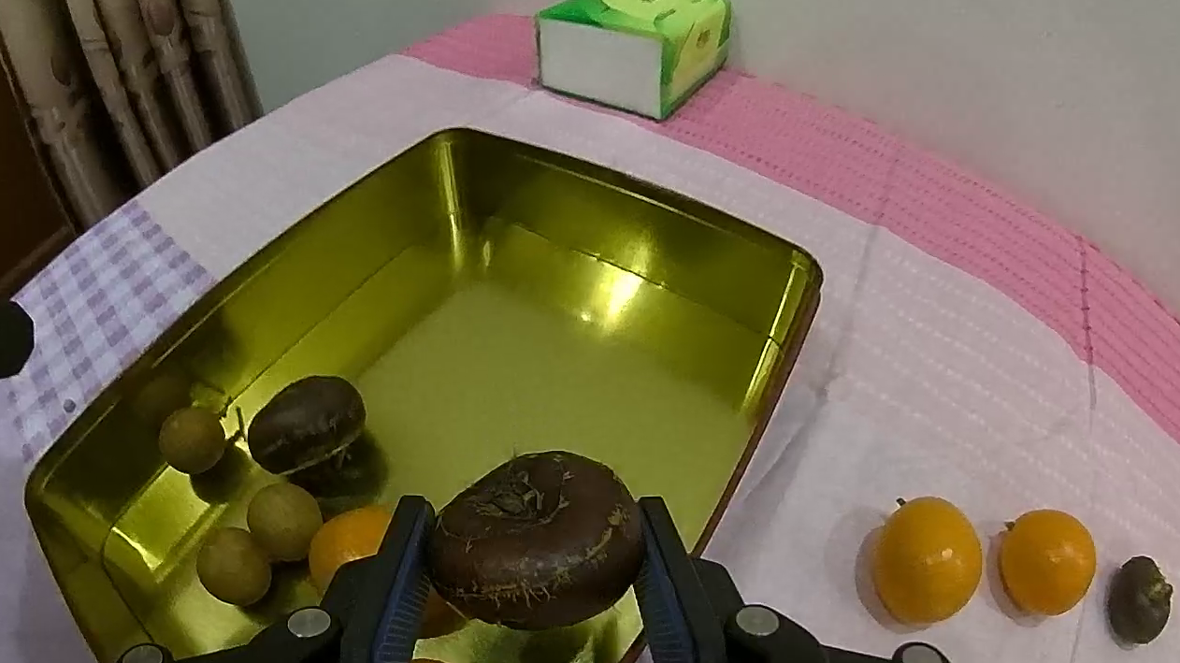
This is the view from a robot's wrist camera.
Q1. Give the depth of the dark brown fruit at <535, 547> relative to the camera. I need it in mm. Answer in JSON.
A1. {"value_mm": 95}

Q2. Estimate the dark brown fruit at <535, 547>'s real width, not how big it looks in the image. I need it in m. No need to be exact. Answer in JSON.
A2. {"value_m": 0.04}

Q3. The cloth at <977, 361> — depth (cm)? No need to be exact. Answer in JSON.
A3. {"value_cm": 21}

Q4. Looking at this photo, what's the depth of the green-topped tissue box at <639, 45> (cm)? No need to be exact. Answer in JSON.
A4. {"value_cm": 31}

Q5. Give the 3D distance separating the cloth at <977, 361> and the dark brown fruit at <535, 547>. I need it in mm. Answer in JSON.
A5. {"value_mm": 235}

